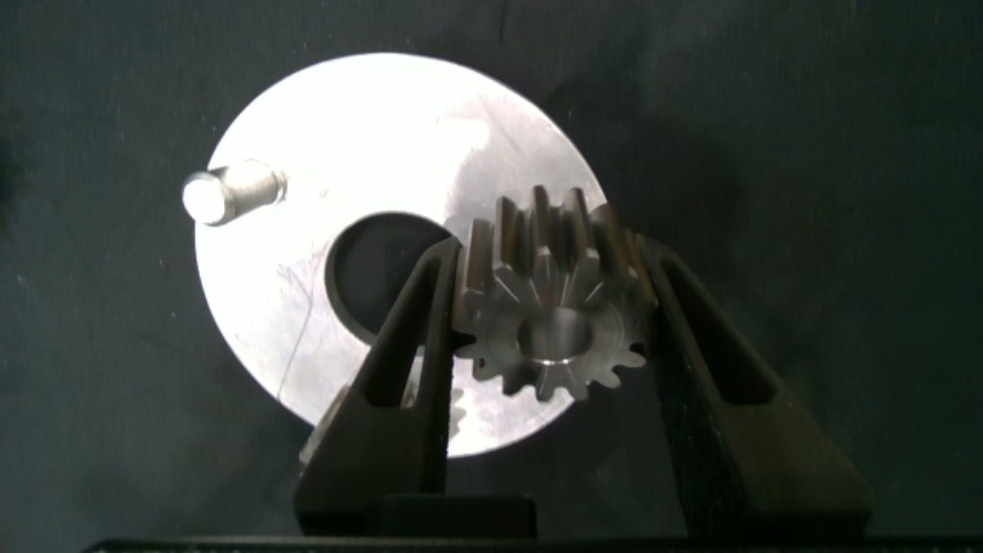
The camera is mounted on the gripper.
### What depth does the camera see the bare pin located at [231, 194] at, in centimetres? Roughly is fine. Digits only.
13

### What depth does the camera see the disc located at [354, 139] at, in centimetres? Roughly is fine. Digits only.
14

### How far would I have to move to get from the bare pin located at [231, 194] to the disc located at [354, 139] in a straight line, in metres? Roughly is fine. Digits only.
0.04

